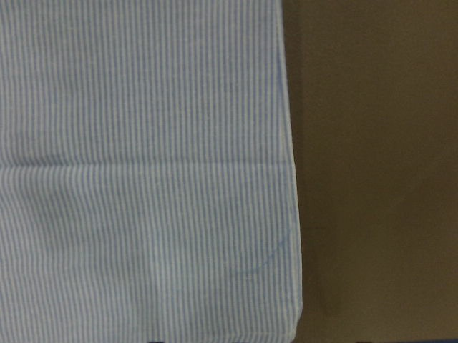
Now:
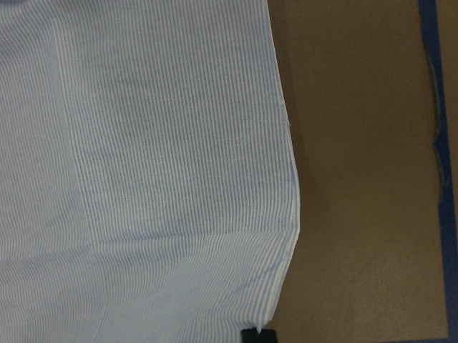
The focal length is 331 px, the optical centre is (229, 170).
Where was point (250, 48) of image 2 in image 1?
out of view
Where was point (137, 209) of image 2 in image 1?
[23, 116]
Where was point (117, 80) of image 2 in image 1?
out of view
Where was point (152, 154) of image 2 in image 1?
[56, 26]
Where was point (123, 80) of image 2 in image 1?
out of view
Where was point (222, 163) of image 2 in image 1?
[170, 50]
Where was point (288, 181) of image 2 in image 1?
[269, 89]
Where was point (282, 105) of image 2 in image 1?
out of view
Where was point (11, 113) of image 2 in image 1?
out of view
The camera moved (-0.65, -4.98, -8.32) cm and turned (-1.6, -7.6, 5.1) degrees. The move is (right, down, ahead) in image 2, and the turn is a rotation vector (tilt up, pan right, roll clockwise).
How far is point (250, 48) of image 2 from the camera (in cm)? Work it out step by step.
Same point in image 1: out of view, so can't triangulate
Depth by eye ≈ 21.5 cm
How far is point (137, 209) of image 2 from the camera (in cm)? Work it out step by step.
Same point in image 1: (23, 116)
Lens distortion: small
Corrected for the turn = (23, 116) rotated by (1.6, 7.6, -5.1) degrees = (75, 126)
Disparity in y = 126 − 209 = -83 px
Pixels from centre = 126 − 170 = -44 px
Depth = (focal length × move down − pixels from centre × move ahead) ÷ disparity = (331 × (-4.98) − (-44) × (-8.32)) ÷ (-83) = (-1648.38 − 366.08) ÷ (-83) = -2014.46 ÷ (-83) = 24.3 cm
